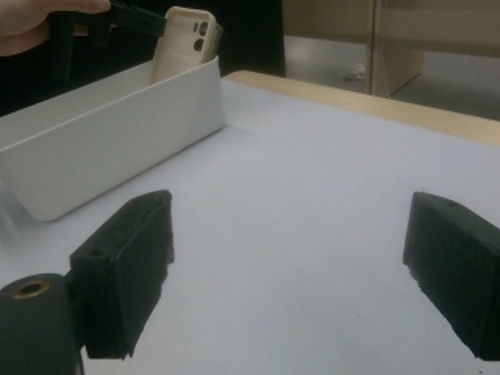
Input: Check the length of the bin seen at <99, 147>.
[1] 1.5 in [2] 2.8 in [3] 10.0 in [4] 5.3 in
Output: [3] 10.0 in
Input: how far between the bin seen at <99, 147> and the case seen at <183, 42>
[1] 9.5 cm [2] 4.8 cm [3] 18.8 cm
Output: [3] 18.8 cm
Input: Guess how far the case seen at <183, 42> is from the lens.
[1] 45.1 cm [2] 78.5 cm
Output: [1] 45.1 cm
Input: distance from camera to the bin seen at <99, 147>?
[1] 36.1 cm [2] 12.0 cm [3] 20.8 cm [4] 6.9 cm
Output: [1] 36.1 cm
